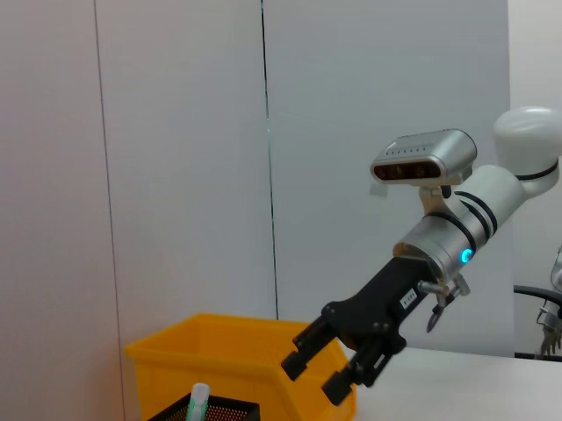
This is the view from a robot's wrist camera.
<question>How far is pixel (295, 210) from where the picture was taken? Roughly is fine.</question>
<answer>97 centimetres</answer>
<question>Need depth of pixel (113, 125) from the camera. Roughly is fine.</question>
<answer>63 centimetres</answer>
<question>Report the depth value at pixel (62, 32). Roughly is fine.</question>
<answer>57 centimetres</answer>
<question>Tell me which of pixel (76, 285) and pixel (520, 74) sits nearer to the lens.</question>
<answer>Pixel (76, 285)</answer>
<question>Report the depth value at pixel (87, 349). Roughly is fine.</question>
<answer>59 centimetres</answer>
